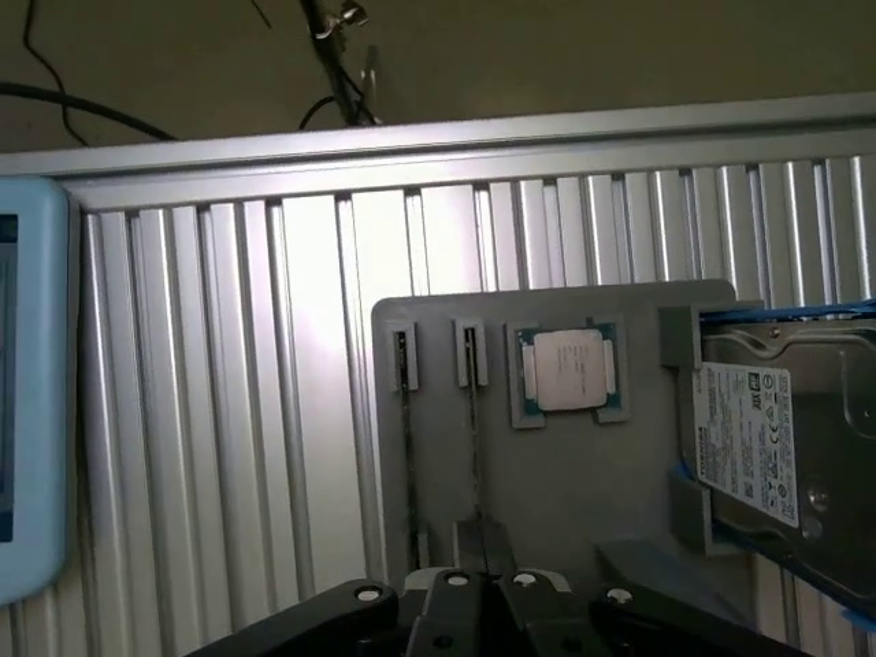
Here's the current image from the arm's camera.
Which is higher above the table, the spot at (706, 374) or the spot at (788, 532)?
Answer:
The spot at (788, 532)
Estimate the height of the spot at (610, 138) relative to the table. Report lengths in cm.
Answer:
0.0 centimeters
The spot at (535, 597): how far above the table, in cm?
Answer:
20.5 centimeters
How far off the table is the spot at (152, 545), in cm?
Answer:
0.0 centimeters
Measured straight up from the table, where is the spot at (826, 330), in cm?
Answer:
12.3 centimeters
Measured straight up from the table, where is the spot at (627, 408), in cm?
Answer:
1.9 centimeters
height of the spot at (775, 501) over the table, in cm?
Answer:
9.5 centimeters
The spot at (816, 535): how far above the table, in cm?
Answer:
11.6 centimeters
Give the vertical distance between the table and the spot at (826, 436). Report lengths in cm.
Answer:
12.4 centimeters
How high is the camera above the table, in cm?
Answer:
30.9 centimeters
